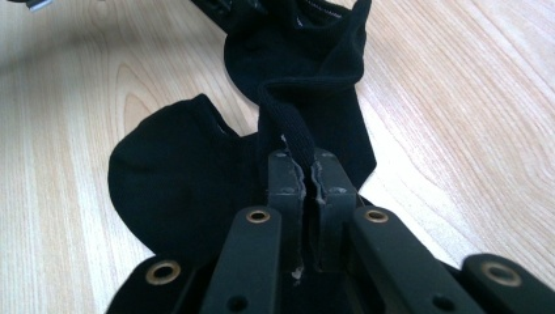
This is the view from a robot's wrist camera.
[request] The black sock at column 196, row 177: more than 200 millimetres from the lens or not?
[reply] No.
[request] Camera-to-point column 364, row 175 range? Tell me briefly.
[reply] Around 136 millimetres.
[request] Give an estimate of the distance between point column 127, row 215 and the black sock at column 196, row 177. Tell me briefly.
[reply] My estimate is 40 millimetres.
[request] Does point column 471, row 229 lie beyond 160 millimetres of the camera?
[reply] No.
[request] Could you estimate how far point column 469, row 73 is from the camera? Tell me briefly.
[reply] Approximately 153 millimetres.
[request] Work out how far point column 28, row 85 is from the camera's viewpoint. Tell me briefly.
[reply] Roughly 208 millimetres.
